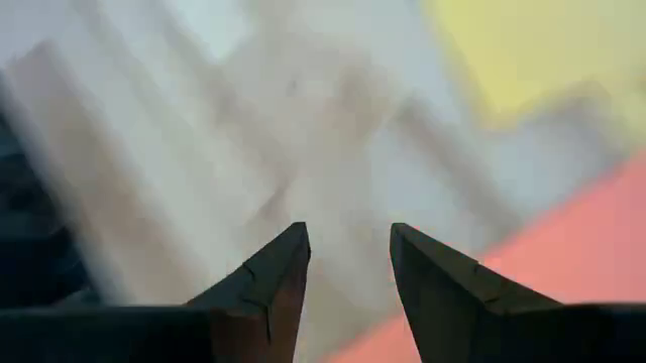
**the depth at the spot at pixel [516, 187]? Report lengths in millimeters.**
The spot at pixel [516, 187] sits about 192 mm away.

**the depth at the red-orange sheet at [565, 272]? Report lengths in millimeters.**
The red-orange sheet at [565, 272] sits about 179 mm away.

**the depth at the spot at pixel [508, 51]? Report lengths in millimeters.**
The spot at pixel [508, 51] sits about 206 mm away.

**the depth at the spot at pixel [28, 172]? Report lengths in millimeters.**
The spot at pixel [28, 172] sits about 228 mm away.

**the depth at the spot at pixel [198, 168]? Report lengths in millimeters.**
The spot at pixel [198, 168] sits about 217 mm away.

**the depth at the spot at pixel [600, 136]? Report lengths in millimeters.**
The spot at pixel [600, 136] sits about 191 mm away.

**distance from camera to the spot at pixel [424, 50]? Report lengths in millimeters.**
Close to 215 mm.

